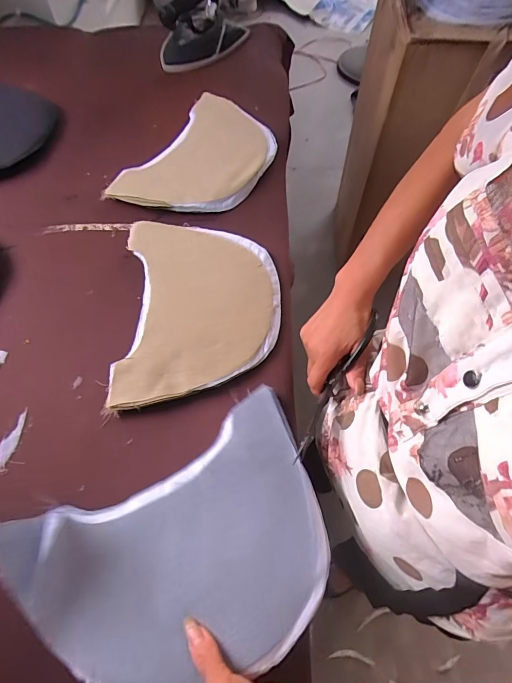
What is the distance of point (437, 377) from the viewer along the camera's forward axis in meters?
0.25

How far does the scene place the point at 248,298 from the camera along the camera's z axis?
1.726 feet

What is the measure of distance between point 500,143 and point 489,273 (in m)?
0.11

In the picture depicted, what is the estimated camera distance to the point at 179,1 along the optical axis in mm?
768

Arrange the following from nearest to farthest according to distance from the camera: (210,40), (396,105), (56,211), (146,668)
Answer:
(146,668), (56,211), (210,40), (396,105)

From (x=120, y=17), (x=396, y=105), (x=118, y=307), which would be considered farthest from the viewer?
(x=120, y=17)

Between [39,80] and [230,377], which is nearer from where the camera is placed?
[230,377]

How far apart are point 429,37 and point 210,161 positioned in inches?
23.12

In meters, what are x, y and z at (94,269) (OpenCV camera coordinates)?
(-0.243, -0.108, 0.578)

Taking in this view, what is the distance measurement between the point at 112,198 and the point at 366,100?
93.4cm

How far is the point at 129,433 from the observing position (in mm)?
460

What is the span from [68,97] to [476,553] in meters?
1.10

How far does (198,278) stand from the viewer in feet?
1.81

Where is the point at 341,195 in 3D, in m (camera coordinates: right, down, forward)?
(0.349, -0.593, 1.559)

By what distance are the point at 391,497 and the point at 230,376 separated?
22.4cm

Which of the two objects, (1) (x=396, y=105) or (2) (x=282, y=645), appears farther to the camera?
(1) (x=396, y=105)

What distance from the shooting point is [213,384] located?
47.0 cm

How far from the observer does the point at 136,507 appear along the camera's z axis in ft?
1.27

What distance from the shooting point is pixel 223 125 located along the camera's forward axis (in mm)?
681

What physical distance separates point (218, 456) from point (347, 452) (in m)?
0.14

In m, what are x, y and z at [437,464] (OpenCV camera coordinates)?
(0.114, 0.078, 0.242)

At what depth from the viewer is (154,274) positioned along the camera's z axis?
1.840ft
